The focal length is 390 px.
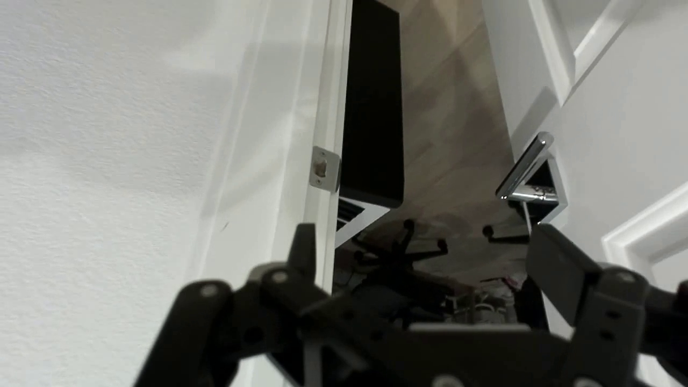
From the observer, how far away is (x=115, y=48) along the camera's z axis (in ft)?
1.84

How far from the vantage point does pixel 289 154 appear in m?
0.45

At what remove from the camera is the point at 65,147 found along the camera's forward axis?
47.1 centimetres

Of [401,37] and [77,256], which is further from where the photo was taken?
[401,37]

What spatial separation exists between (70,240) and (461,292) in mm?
3290

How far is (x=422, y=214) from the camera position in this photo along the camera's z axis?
2958mm

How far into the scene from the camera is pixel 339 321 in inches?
3.49

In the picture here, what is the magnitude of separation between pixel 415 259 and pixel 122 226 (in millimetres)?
2490

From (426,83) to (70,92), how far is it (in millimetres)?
1514

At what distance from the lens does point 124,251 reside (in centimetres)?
45.3

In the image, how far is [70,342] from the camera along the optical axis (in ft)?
1.30

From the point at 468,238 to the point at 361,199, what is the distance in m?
2.40

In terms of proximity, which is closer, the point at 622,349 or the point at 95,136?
the point at 622,349

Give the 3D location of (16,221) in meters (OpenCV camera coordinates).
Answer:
(-0.347, 0.029, 0.415)

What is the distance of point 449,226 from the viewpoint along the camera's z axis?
10.098 feet

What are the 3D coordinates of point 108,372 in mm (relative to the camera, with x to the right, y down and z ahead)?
(-243, 182, 403)

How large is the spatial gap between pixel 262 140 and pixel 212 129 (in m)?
0.17

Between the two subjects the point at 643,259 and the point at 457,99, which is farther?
the point at 457,99

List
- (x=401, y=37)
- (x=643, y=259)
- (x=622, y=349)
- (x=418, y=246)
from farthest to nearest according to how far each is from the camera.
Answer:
(x=418, y=246), (x=401, y=37), (x=643, y=259), (x=622, y=349)

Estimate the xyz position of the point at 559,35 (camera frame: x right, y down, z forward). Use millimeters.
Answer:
(286, -215, 532)

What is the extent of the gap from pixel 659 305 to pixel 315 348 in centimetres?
9.7

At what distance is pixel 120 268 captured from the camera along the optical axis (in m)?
0.44

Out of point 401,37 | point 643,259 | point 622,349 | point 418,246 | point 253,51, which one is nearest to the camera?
point 622,349
